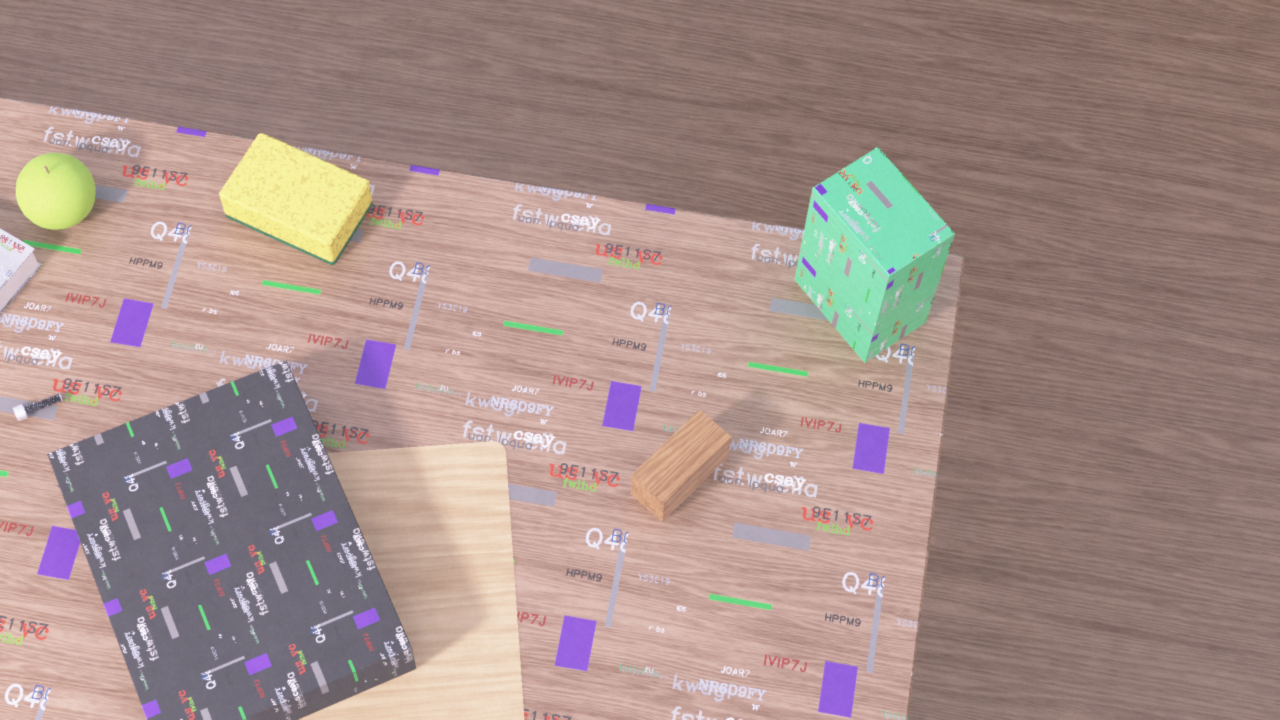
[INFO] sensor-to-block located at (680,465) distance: 6 feet
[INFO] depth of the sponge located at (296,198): 6 feet
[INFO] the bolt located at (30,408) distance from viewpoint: 6 feet
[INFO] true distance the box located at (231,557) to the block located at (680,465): 1 foot
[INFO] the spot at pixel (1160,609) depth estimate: 8 feet
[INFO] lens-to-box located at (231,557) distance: 5 feet
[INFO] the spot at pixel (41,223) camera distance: 6 feet
